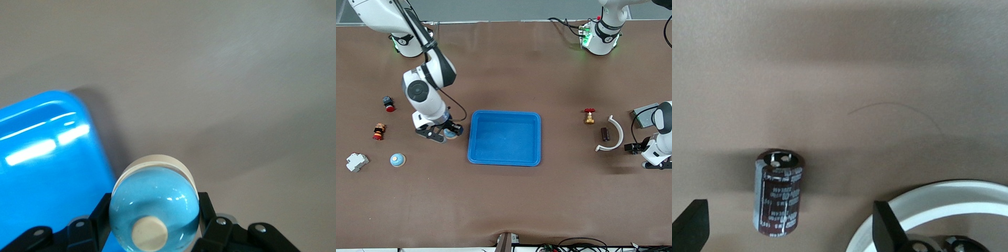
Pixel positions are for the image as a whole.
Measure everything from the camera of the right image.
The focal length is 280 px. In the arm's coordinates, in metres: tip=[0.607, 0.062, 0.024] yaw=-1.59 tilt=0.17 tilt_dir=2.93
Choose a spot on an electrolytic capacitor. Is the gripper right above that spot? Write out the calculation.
Electrolytic capacitor: at (778, 191)
Spot straight below the gripper: (791, 211)
Error right in the picture ≈ -0.007 m
Error up in the picture ≈ 0.015 m
Picture right, in the arm's axes = (cos(yaw), sin(yaw)) = (cos(-1.59), sin(-1.59)) = (-0.019, -1.000)
Picture up, in the arm's axes = (-sin(yaw), cos(yaw)) = (1.000, -0.019)
Move = error right × picture right + error up × picture up = -0.007 × (-0.019, -1.000) + 0.015 × (1.000, -0.019) = (0.015, 0.007) m
New position = tip + move = (0.607, 0.062) + (0.015, 0.007) = (0.622, 0.069) m
Length of the move = √(0.015² + 0.007²) = 0.017 m
Lined up (within 0.02 m)? 0.017 < 0.02, so yes
